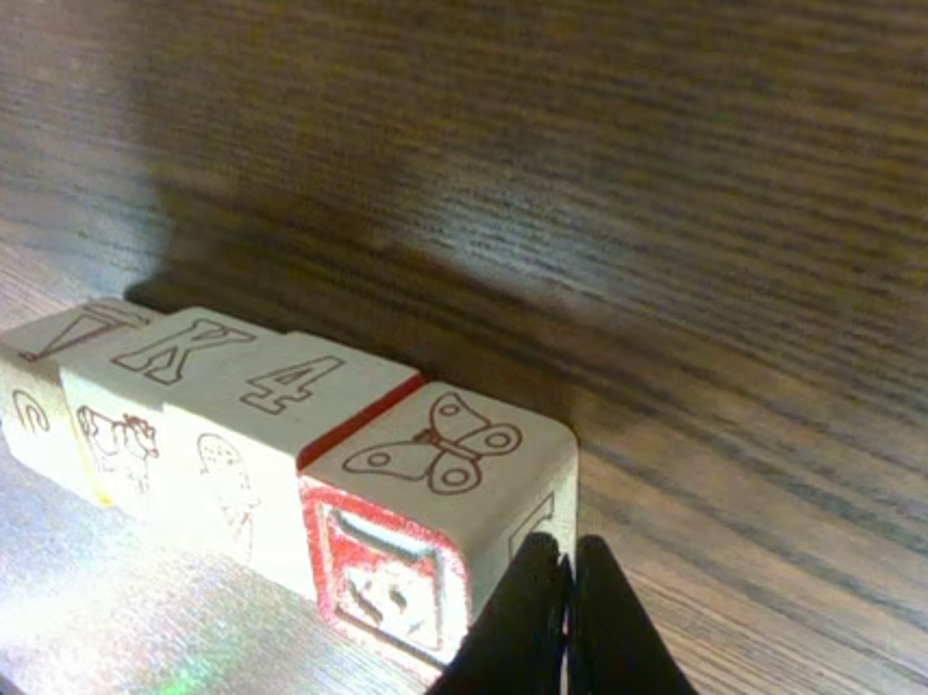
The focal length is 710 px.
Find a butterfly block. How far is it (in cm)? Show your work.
Location: (448, 478)
Opposite edges: (322, 615), (539, 414)
Span in pixels = sqrt((539 - 322)^2 + (615 - 414)^2) = 296 px
Actual span: about 4.5 cm
Distance = focal length * actual span / span in pixels = 710 * 4.5 / 296 = 10.8 cm
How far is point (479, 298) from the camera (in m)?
0.112
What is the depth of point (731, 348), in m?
0.093
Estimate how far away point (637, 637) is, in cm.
6.5
